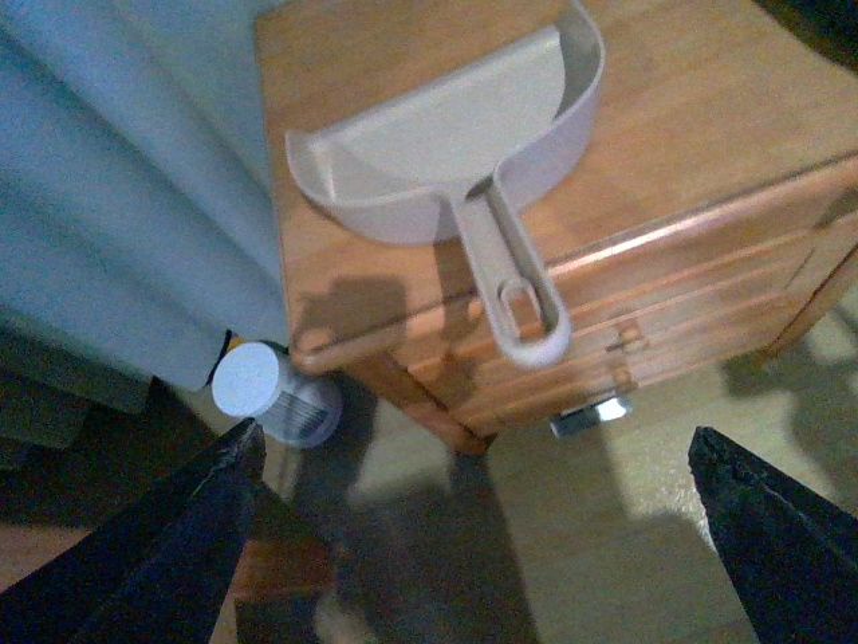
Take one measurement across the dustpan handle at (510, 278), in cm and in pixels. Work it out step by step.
Actual span ≈ 3.0 cm
Endpoints: (479, 291), (543, 265)
Span in pixels = √((543 − 479)² + (291 − 265)²) = 69 px
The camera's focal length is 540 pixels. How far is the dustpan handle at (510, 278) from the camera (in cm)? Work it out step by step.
Depth = focal length × actual span ÷ span in pixels = 540 × 3.0 ÷ 69 = 23.5 cm
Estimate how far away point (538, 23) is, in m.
0.403
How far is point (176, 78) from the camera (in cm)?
50.8
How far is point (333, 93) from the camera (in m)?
0.443
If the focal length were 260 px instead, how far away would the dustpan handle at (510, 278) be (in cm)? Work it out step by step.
Depth = focal length × actual span ÷ span in pixels = 260 × 3.0 ÷ 69 = 11.3 cm
